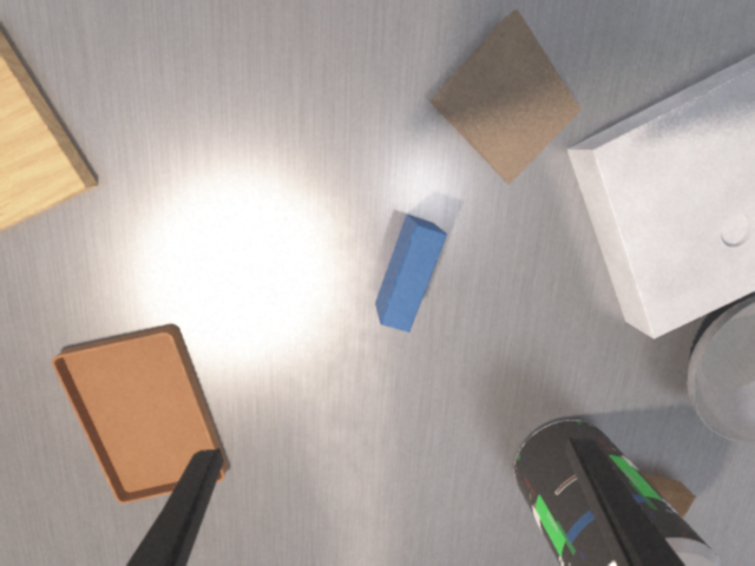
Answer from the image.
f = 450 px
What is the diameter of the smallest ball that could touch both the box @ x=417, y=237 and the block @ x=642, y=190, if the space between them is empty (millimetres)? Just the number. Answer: 90
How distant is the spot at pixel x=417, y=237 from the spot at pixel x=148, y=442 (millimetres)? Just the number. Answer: 225
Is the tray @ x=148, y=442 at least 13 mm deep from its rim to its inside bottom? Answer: no
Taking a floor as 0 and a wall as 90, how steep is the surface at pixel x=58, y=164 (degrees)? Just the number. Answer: 0
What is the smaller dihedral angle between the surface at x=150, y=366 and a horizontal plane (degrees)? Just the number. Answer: 0
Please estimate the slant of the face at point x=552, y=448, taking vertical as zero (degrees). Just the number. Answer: 0
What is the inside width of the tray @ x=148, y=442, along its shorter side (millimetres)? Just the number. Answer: 70
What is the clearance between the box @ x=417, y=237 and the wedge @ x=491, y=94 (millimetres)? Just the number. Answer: 47
